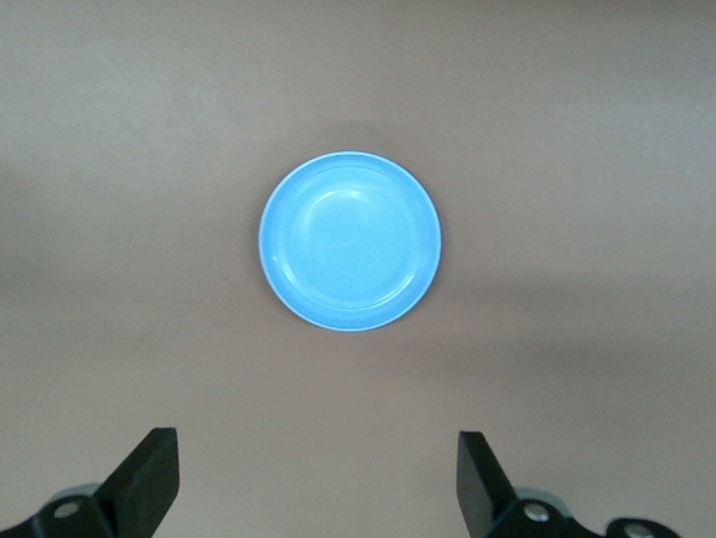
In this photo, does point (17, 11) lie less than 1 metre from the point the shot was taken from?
Yes.

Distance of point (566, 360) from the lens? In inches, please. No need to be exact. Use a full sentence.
Point (566, 360) sits 23 inches from the camera.

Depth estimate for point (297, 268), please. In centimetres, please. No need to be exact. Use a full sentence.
Seen from the camera, point (297, 268) lies at a depth of 55 centimetres.

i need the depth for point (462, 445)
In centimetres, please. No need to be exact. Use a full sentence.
From the viewpoint of this photo, point (462, 445) is 14 centimetres away.

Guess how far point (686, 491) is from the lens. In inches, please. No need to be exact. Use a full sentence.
From the lens, point (686, 491) is about 24 inches away.

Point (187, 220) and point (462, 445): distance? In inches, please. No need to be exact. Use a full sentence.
The distance of point (187, 220) from point (462, 445) is about 19 inches.

